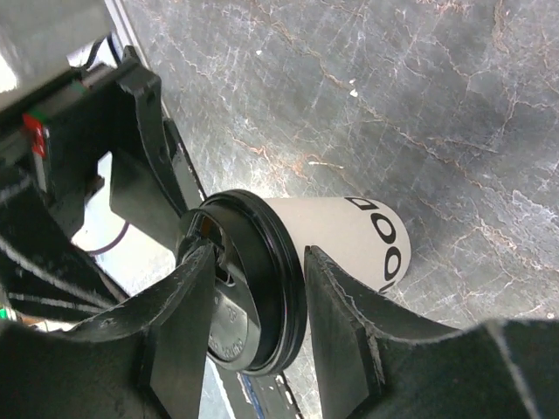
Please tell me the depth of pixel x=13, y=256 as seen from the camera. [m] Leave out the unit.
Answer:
0.133
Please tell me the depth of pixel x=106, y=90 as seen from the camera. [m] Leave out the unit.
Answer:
0.162
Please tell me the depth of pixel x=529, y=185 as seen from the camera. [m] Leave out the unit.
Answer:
0.179
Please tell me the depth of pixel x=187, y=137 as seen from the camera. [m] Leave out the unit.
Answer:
0.432
